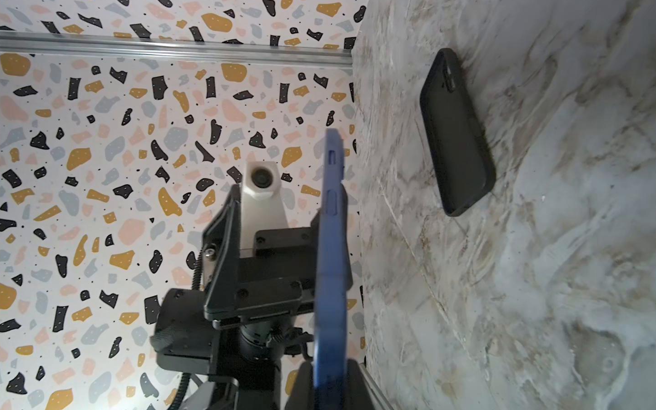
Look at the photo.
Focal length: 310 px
(1) Give me the depth of the surface at (572, 208). Answer in millimeters.
Solution: Depth: 179 millimeters.
(2) Which of the surface at (406, 152) or the black case at (456, 134) is the shorter distance from the camera?
Solution: It's the black case at (456, 134).
(3) Which is closer to the camera if you compare the surface at (221, 13) and the surface at (544, 153)?
Solution: I'd say the surface at (544, 153).
(4) Which one's nearer, the surface at (183, 172) or the surface at (347, 390)?
Solution: The surface at (347, 390) is nearer the lens.
(5) Find the distance between the surface at (200, 19) and the camera. Answer in millimeters.
Solution: It's 683 millimeters away.
